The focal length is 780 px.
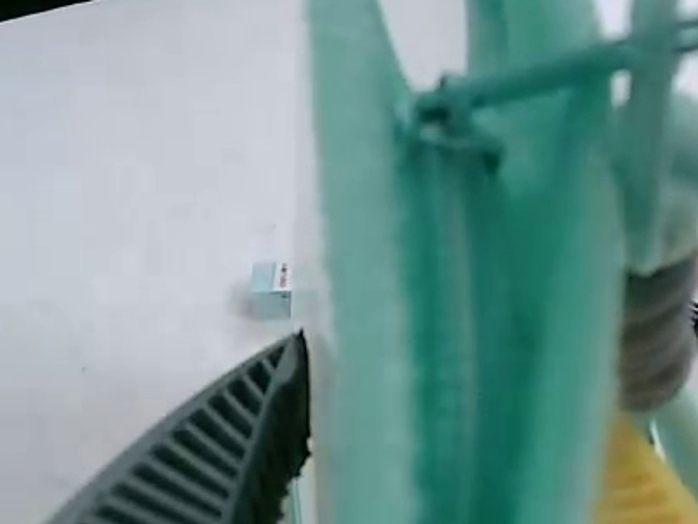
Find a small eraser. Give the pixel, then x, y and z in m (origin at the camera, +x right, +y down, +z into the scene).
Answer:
[268,289], at (-0.030, 0.011, 0.299)

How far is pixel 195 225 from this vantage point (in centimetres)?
33.4

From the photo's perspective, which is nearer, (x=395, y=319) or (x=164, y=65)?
(x=395, y=319)

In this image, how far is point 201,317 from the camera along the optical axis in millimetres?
303

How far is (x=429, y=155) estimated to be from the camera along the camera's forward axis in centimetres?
10.6

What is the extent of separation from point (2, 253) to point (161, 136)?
0.088 meters

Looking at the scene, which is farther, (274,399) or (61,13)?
(61,13)

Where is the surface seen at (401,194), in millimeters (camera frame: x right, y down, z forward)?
(7, -9, 105)

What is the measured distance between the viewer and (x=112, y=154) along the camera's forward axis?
0.366 metres

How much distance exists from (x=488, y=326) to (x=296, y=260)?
216mm

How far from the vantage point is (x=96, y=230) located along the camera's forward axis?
0.336 m

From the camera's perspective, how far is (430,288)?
10.3 cm

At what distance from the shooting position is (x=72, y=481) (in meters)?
0.265

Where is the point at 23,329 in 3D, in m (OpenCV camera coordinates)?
(-0.125, 0.026, 0.306)

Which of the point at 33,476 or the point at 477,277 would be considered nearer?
the point at 477,277

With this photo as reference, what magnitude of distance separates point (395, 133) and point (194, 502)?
2.09 inches

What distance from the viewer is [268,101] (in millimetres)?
382

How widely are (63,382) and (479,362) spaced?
0.225m
